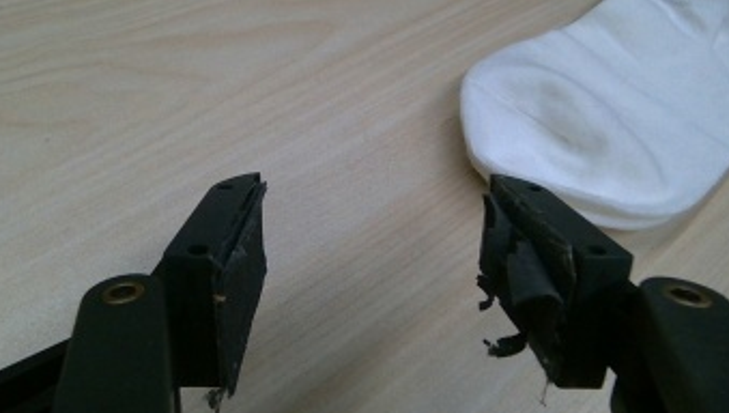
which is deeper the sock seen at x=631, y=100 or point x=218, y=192 The sock seen at x=631, y=100
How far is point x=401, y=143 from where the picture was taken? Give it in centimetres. 15.6 centimetres
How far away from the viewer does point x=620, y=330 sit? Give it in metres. 0.073 metres
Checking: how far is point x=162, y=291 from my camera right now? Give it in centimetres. 6.6 centimetres
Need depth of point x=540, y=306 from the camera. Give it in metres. 0.076 metres
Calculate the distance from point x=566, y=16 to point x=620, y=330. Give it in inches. 7.2 inches
